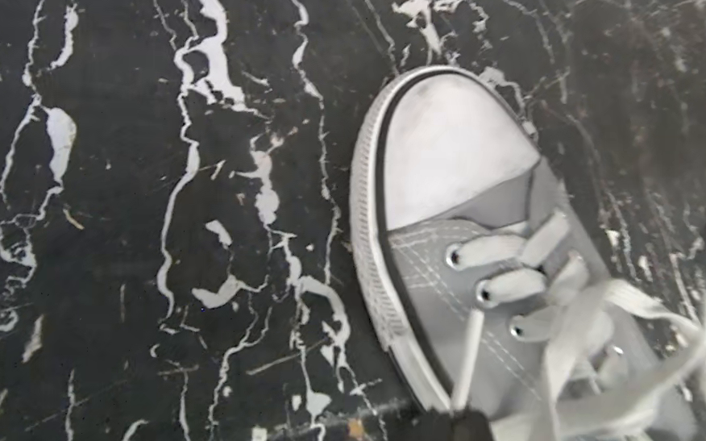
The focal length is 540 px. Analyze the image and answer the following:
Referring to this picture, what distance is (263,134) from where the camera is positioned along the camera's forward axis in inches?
8.91

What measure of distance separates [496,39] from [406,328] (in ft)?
0.49

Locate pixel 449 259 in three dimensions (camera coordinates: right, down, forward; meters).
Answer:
(0.034, 0.012, 0.190)

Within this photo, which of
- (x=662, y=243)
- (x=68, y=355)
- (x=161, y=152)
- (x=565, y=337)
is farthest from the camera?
(x=662, y=243)

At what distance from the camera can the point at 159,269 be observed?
207 millimetres

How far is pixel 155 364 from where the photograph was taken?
200mm

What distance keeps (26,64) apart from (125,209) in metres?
0.06

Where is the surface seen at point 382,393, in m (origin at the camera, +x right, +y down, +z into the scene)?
(0.013, 0.057, 0.210)

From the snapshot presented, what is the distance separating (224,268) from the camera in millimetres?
211

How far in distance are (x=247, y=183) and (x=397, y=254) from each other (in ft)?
0.22

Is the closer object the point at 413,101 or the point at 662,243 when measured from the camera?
the point at 413,101

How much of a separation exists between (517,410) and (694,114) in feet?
0.65

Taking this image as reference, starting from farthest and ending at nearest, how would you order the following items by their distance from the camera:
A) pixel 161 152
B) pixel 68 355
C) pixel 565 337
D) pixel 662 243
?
pixel 662 243
pixel 161 152
pixel 68 355
pixel 565 337

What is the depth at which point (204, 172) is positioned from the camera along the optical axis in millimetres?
218

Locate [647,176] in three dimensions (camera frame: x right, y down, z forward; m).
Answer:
(0.152, -0.020, 0.258)

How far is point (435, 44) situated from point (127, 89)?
0.13m

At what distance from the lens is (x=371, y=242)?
0.20 meters

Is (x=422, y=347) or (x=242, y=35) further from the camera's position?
(x=242, y=35)

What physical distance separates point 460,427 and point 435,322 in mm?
102

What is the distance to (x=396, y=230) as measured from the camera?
0.19 metres

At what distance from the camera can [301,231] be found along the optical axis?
21.9 cm

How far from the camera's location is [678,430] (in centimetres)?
16.8

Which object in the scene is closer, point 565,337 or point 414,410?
point 565,337
